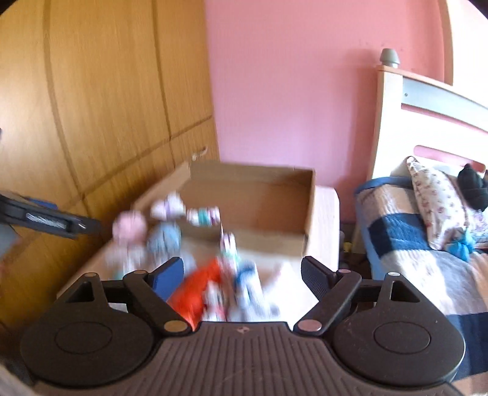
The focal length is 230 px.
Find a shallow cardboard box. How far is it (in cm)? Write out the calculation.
Position in the image: (265, 204)
Opposite edges: (147, 191), (310, 214)
Size in the image = sqrt((310 - 147)^2 + (214 - 191)^2) = 165 px
Physical size: about 31.4 cm
Distance = focal length * physical size / size in the image = 230 * 31.4 / 165 = 43.8 cm
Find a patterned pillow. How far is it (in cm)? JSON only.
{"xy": [431, 182], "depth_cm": 54.6}
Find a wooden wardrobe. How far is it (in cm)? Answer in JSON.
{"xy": [105, 98], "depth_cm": 37.9}
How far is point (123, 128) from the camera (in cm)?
45.3
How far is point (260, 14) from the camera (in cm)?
59.5
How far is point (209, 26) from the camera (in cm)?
66.2
